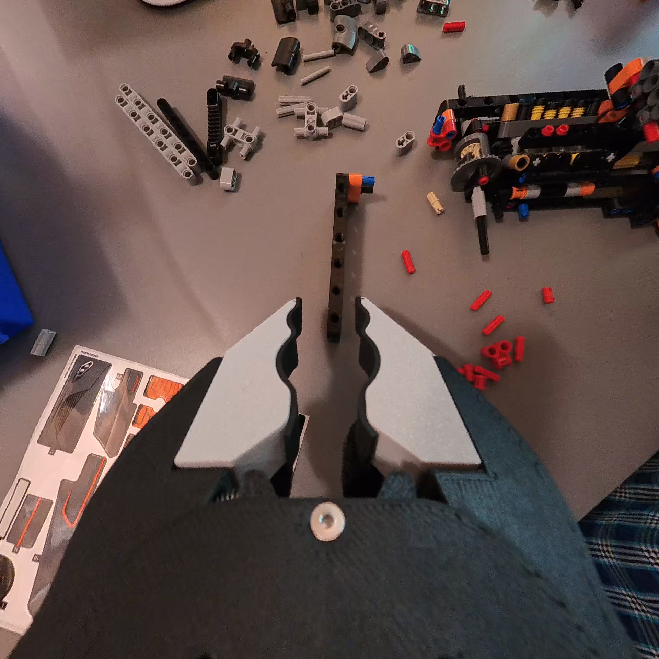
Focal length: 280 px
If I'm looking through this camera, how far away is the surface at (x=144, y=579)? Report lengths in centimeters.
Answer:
4.3 centimeters
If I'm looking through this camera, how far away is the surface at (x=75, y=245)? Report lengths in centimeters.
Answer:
19.2 centimeters
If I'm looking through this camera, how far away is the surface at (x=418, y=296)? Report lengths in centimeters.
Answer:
18.2 centimeters
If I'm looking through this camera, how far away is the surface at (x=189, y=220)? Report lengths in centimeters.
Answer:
19.3 centimeters
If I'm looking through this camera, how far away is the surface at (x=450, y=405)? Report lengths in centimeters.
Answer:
7.6 centimeters
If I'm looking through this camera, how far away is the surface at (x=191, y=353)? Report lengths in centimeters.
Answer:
17.9 centimeters
